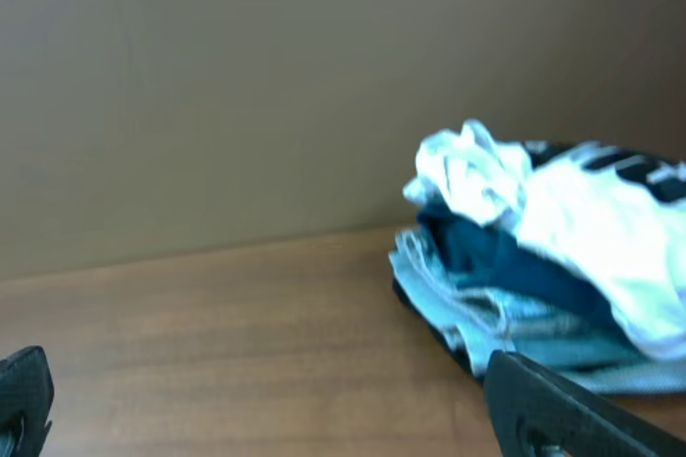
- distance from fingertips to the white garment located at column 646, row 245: 32.3 cm.
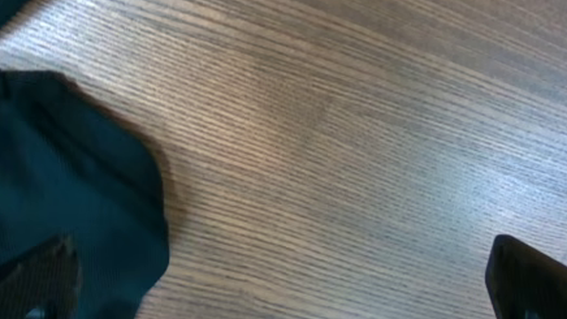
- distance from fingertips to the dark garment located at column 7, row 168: 10.0 cm.
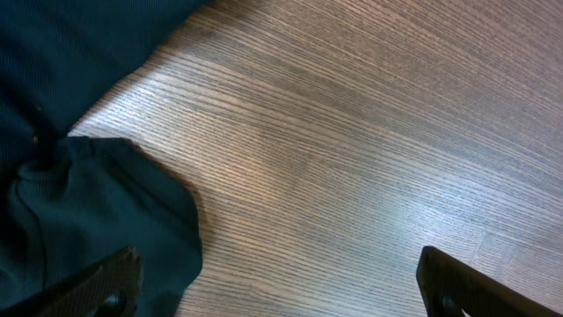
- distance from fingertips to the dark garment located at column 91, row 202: 10.1 cm.
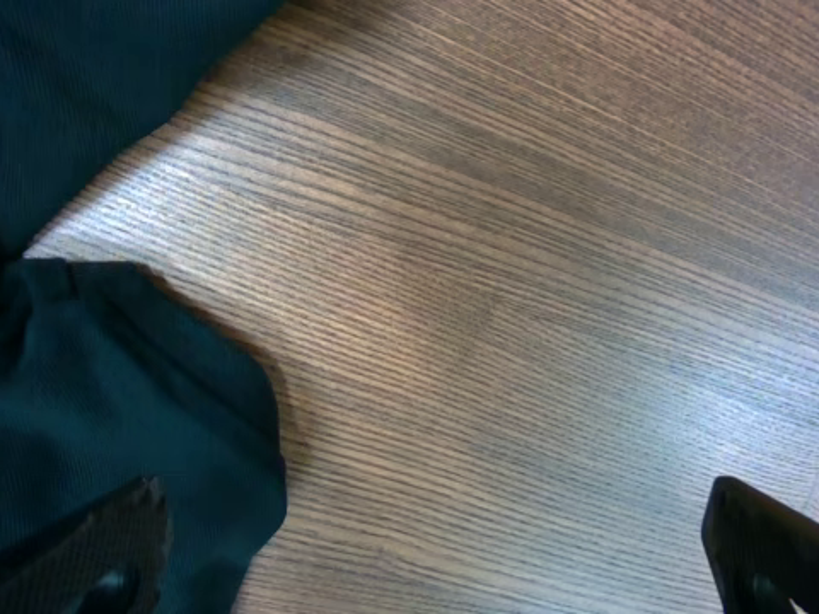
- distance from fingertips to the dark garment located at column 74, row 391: 10.1 cm.
